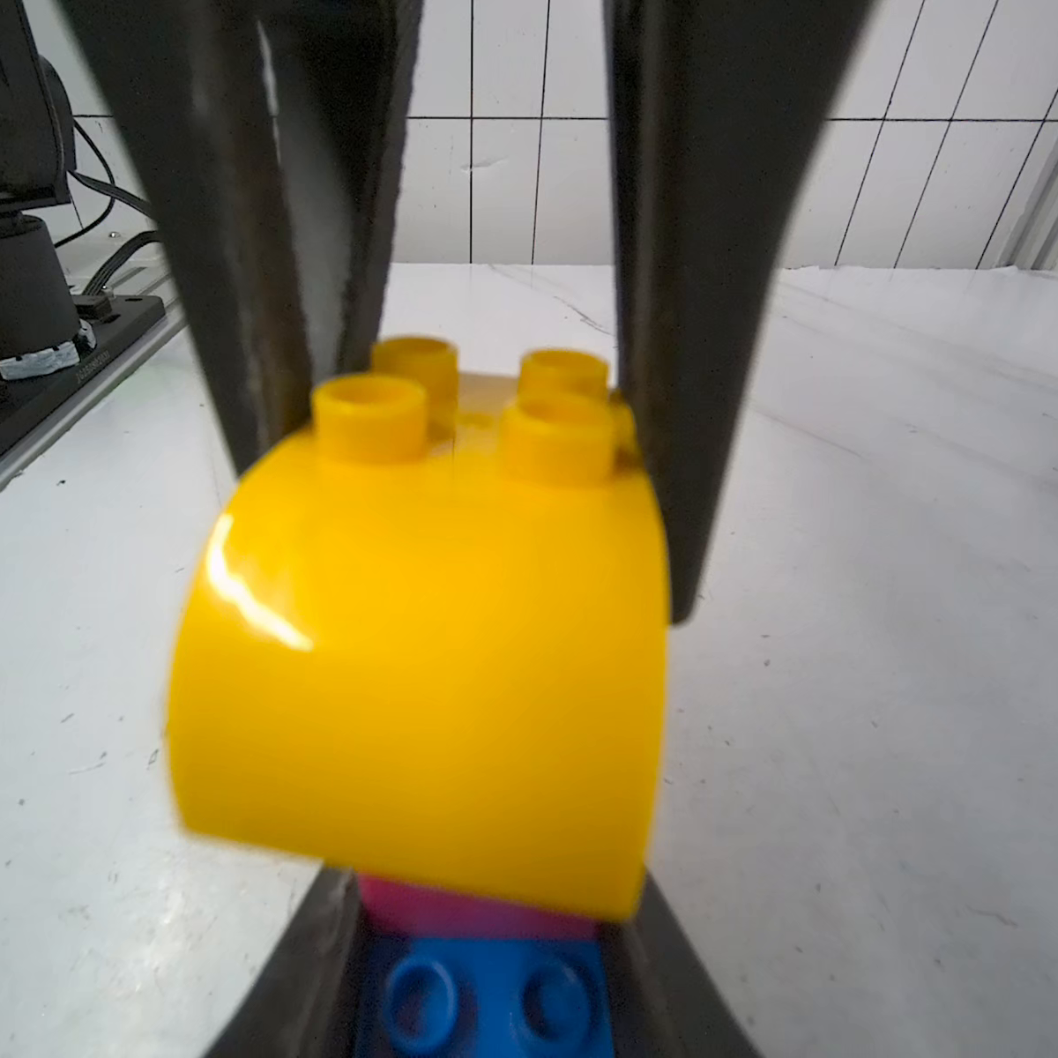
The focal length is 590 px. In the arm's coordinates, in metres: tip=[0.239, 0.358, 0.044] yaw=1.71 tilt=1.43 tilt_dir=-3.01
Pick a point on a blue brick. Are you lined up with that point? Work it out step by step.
Blue brick: at (479, 999)
Where the gripper would land, going straight down: (481, 867)
Gap right in the image ≈ -0.002 m
Gap up in the image ≈ -0.022 m
Image right, in the arm's axes = (cos(yaw), sin(yaw)) = (cos(1.71), sin(1.71)) = (-0.139, 0.990)
Image up, in the arm's axes = (-sin(yaw), cos(yaw)) = (-0.990, -0.139)
Move = gap right × image right + gap up × image up = -0.002 × (-0.139, 0.990) + (-0.022) × (-0.990, -0.139) = (0.022, 0.001) m
Target = tip + move = (0.239, 0.358) + (0.022, 0.001) = (0.261, 0.359) m
Length of the move = √(0.022² + 0.001²) = 0.022 m
Lined up (within 0.02 m)? 0.022 ≥ 0.02, so no
